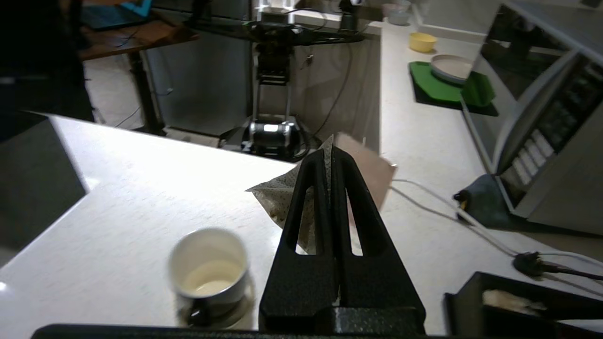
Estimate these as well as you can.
[request] What depth does the camera see the tea bag located at (282, 197) at (centimetres)? Answer in JSON.
[reply] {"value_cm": 12.8}
[request] Not the pixel distance, the real one: how far is the tea bag located at (282, 197) from the surface at (191, 96) (centimetres)? Answer in JSON.
[reply] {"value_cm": 158.3}
[request] What is the distance between the camera and the surface at (565, 97) (centimetres)? Answer in JSON.
[reply] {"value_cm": 43.1}
